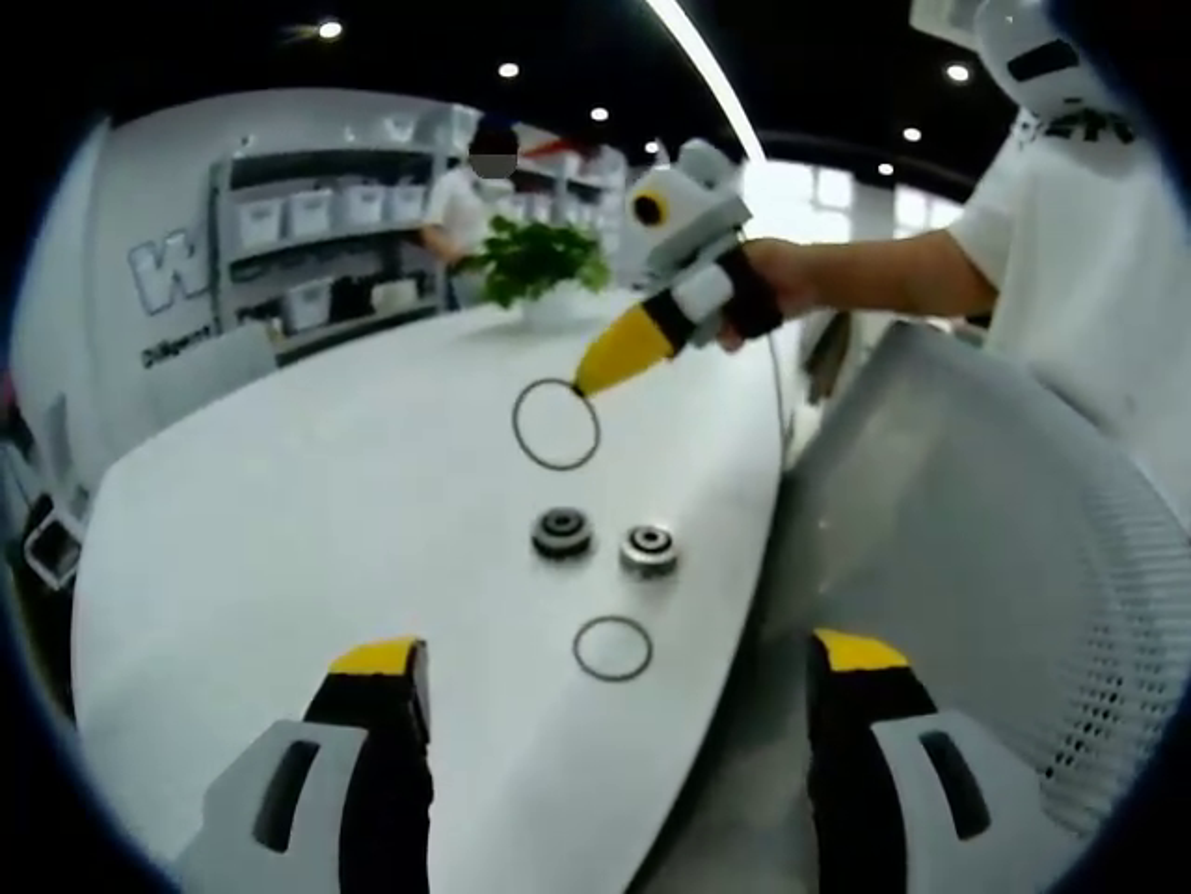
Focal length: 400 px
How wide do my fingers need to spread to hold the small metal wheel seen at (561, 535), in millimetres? 41 mm
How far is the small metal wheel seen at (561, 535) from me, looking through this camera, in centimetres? 26.5 cm
